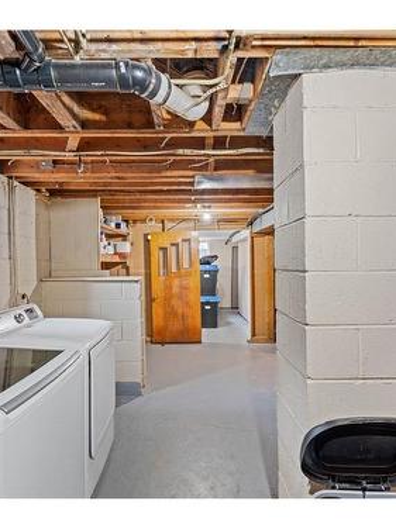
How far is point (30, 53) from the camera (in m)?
1.173
